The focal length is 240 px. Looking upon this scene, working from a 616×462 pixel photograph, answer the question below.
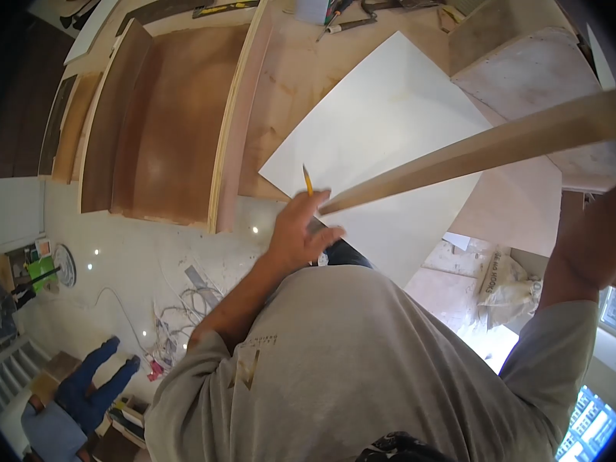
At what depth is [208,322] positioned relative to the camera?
33.6cm

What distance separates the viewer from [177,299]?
1.360m

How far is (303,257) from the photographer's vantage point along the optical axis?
35.6 centimetres

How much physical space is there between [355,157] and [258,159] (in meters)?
0.241

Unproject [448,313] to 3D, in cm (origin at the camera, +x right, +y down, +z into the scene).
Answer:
(107.9, 62.2, 150.6)

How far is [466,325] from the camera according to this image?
63.17 inches

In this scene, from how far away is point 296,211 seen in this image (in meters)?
0.365

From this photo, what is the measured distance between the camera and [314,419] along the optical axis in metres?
0.144

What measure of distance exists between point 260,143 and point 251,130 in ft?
0.144

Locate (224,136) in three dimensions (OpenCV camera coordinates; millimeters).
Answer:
(-156, -179, 402)

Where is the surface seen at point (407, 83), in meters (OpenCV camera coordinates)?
(0.290, -0.435, 0.551)

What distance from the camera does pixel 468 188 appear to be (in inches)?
23.36

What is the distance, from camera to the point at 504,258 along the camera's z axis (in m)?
1.460

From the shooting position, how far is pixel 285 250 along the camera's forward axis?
359 millimetres
